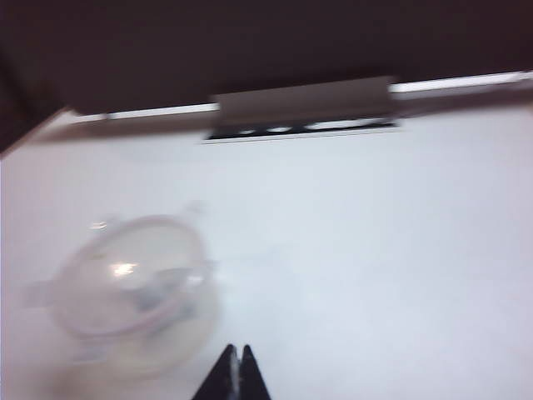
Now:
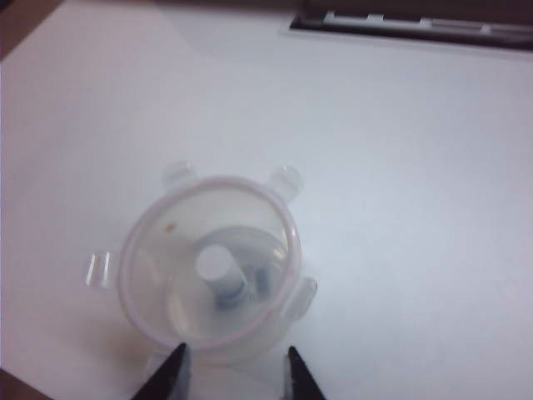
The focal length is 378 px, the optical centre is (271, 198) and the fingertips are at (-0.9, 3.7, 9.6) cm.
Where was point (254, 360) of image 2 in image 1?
[180, 364]
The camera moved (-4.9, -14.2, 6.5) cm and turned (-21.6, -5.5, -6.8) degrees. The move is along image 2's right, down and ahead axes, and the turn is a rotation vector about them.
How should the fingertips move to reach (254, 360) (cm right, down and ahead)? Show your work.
Same point in image 1: (180, 364)
Lens distortion: small
Corrected for the turn = (180, 364) rotated by (21.6, 5.5, 6.8) degrees = (214, 202)
Disparity in y = 202 - 360 = -158 px
Pixels from centre = 202 - 198 = 4 px
Depth = (focal length · move down - pixels from centre · move ahead) / disparity = (378 · (-14.2) - 4 · 6.5) / (-158) = (-5367.6 - 26) / (-158) = -5393.6 / (-158) = 34.1 cm
Right of the camera ≈ -1.5 cm
Down from the camera ≈ 14.5 cm
Offset = (right, down, depth) - fingertips = (-1.5, 14.5, 34.1) - (-0.9, 3.7, 9.6) = (-0.6, 10.8, 24.5) cm
Would closing now pinch that exact spot? no
